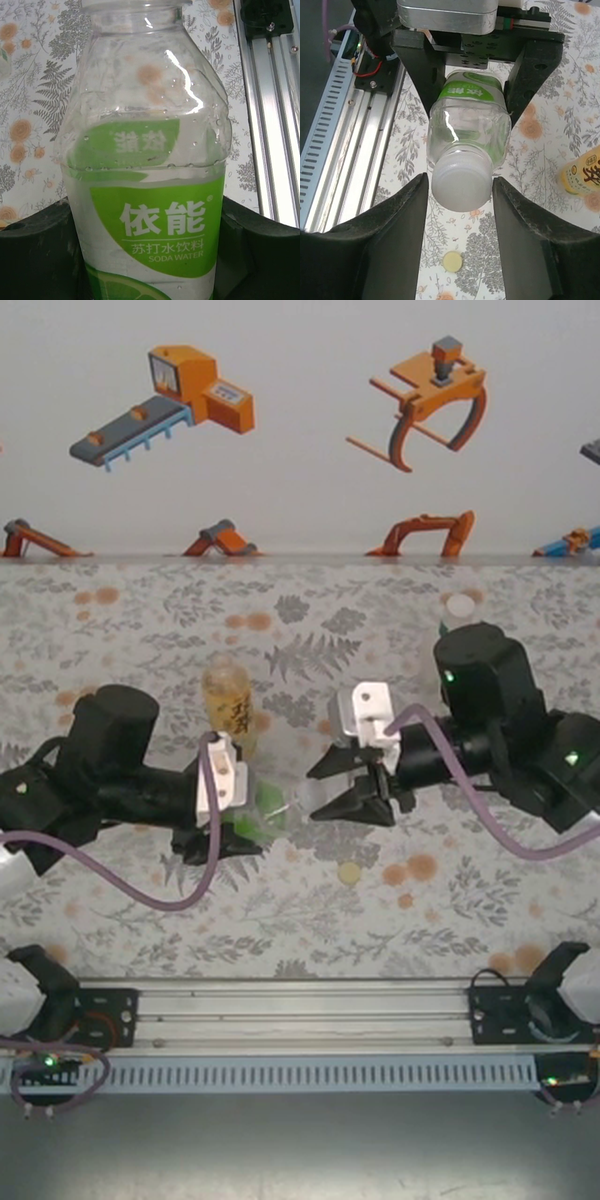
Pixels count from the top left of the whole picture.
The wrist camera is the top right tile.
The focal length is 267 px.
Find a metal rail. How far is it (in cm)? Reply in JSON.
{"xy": [347, 135], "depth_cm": 45.7}
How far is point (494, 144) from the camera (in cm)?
17.8
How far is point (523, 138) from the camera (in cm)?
50.0
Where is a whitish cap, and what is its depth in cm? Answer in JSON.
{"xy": [461, 183], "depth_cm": 14.2}
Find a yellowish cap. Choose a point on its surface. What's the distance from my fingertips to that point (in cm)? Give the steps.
Where the fingertips would meet: at (459, 181), depth ≈ 14.9 cm
Yellowish cap: at (452, 260), depth ≈ 41.1 cm
Ahead = object depth - fingertip depth = 41.1 - 14.9 = 26.2 cm
Right of the fingertips ≈ -1.3 cm
Down from the fingertips ≈ 15.6 cm
Straight-line distance = √(ahead² + right² + down²) = √(26.2² + (-1.3)² + 15.6²) = 30.5 cm
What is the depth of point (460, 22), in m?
0.119
